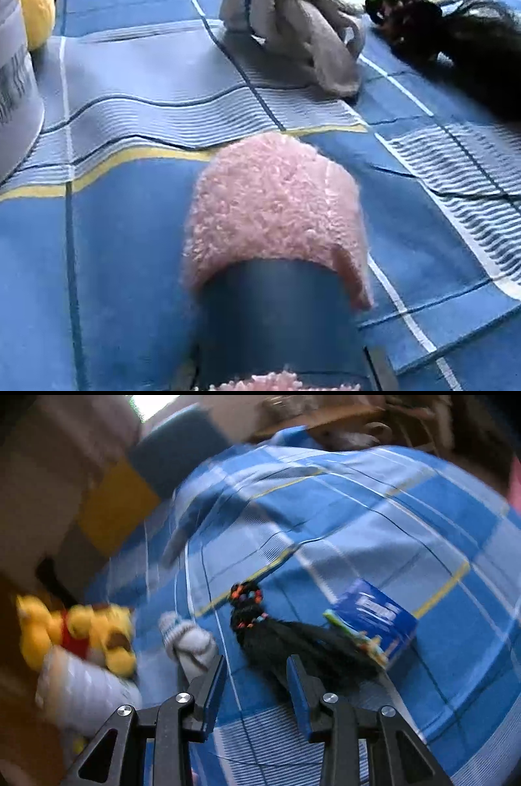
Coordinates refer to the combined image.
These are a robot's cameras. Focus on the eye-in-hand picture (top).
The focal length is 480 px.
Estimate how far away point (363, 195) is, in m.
0.18
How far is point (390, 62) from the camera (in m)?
0.27
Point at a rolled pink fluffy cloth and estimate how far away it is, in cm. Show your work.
Pixel: (280, 213)
Edge pixels: (190, 207), (364, 225)
Apparent size = √((364 - 190)² + (225 - 207)²) = 175 px
True size ≈ 4.4 cm
Depth = focal length × true size / apparent size = 480 × 4.4 / 175 = 12.1 cm
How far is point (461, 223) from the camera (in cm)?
17.2
